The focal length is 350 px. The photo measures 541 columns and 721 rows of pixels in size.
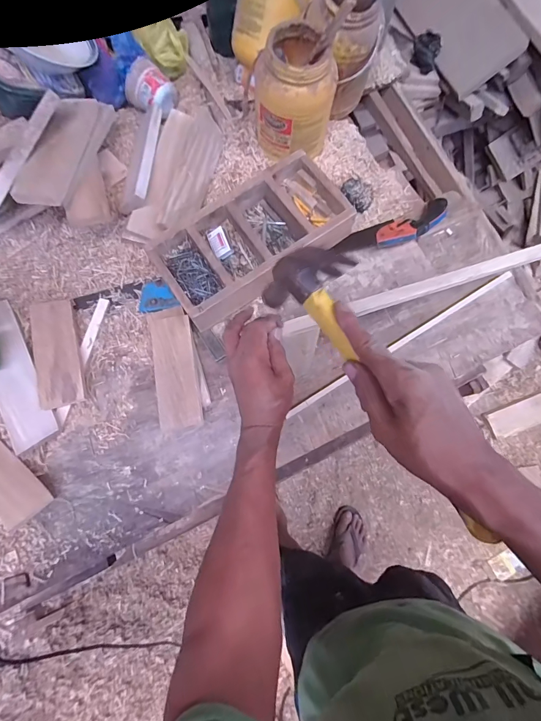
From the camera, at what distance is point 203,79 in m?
0.779

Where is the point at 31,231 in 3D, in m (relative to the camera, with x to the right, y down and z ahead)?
(-0.469, -0.253, 0.687)

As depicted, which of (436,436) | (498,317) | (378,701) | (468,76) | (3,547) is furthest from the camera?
(468,76)

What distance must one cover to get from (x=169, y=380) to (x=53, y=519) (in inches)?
12.17

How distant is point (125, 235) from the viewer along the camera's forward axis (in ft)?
2.321

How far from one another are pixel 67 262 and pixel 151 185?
0.232 metres

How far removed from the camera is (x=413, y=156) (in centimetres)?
85.5

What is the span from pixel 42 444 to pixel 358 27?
0.968 metres

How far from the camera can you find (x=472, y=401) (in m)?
1.334

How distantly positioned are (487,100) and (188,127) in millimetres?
939

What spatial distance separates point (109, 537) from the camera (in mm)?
607

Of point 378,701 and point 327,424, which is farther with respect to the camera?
point 327,424

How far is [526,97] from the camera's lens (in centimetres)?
107.7

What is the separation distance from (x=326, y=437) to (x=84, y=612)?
2.648ft

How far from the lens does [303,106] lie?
64.9 cm

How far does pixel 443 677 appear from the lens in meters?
0.330

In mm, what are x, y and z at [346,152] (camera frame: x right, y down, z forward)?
(178, -488, 822)

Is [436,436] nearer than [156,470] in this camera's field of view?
Yes

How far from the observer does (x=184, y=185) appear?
70.6cm

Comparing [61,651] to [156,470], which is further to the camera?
[61,651]

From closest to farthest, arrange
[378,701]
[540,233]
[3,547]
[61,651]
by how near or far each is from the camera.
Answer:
[378,701] < [3,547] < [61,651] < [540,233]

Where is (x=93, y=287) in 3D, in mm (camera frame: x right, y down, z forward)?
(-359, -147, 708)

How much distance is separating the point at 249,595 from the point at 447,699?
0.191 m
